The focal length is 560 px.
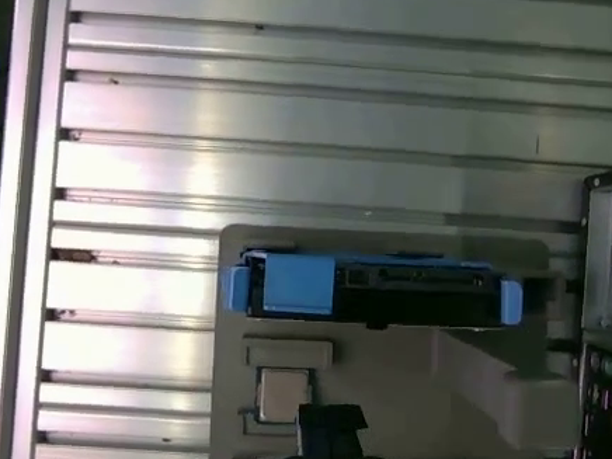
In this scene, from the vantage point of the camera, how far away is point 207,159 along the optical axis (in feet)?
1.212

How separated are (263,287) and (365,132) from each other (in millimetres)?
191

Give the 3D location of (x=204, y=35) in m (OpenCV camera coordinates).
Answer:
(-0.069, -0.131, 0.371)

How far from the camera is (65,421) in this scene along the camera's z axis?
0.361 metres

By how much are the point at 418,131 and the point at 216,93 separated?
0.454 ft

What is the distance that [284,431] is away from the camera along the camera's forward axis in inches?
13.83

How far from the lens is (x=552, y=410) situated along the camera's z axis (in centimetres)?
22.9

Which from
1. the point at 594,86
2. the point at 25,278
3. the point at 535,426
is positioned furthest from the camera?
the point at 594,86

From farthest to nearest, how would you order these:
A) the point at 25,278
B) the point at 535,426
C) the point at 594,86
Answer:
the point at 594,86 → the point at 25,278 → the point at 535,426

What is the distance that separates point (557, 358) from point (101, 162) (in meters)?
0.332

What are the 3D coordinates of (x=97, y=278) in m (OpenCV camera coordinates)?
(-0.138, 0.032, 0.364)

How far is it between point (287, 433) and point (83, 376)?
13.9 centimetres

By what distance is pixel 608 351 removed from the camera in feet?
1.116

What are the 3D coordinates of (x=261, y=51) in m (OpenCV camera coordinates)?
(-0.030, -0.121, 0.373)

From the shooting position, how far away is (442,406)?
14.44 inches

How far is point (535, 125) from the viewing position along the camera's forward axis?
38.1cm

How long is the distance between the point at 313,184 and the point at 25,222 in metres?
0.193

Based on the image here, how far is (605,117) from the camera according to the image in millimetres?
385

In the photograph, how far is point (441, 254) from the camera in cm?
37.0

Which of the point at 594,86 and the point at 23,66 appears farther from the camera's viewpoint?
the point at 594,86

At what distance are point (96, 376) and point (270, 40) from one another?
25.3cm

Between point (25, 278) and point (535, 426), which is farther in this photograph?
point (25, 278)

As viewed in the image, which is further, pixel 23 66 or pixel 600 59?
pixel 600 59
